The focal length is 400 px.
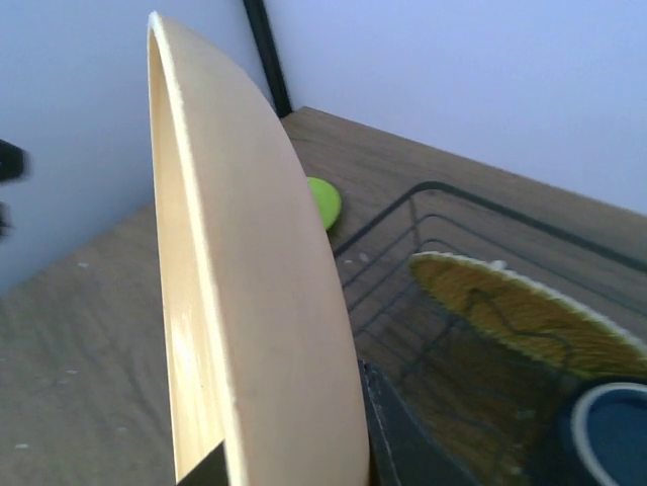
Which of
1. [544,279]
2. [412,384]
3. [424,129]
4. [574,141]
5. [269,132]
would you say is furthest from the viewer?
[424,129]

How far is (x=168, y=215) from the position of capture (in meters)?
0.20

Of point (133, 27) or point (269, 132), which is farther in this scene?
point (133, 27)

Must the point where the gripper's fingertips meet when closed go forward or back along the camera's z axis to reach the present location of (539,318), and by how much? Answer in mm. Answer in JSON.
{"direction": "forward", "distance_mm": 163}

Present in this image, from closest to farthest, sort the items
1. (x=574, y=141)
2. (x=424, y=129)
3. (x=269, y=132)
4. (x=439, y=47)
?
(x=269, y=132) → (x=574, y=141) → (x=439, y=47) → (x=424, y=129)

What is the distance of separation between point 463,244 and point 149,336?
1.261 feet

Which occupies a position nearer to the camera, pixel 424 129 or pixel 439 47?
pixel 439 47

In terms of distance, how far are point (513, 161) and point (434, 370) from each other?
31.6cm

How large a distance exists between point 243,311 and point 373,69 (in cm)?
62.6

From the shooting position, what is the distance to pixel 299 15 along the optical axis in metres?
0.66

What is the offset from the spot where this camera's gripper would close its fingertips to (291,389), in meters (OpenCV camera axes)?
(-0.006, -0.014, -0.040)

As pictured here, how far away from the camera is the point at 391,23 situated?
533mm

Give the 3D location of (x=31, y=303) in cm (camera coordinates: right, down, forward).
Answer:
(-40.3, 8.4, 54.2)

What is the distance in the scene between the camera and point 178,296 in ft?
0.63

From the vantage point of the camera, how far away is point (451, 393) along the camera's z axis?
346mm

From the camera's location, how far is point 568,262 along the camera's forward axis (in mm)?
416

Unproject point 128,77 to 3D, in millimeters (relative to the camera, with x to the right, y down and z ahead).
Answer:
(-311, -267, 631)

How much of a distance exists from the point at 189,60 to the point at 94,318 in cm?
51.4

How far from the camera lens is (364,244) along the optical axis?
1.624ft

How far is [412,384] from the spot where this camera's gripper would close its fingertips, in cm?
29.2

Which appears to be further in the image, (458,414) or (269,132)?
(458,414)

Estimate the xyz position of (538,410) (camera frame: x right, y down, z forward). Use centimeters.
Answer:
(17.9, 13.8, 32.2)

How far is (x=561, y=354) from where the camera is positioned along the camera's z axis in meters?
0.29

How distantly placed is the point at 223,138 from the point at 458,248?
432mm

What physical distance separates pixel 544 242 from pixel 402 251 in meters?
0.16

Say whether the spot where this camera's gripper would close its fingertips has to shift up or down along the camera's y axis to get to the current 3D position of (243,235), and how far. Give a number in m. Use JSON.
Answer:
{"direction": "up", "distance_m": 0.036}

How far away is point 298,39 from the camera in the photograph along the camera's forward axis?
2.280 feet
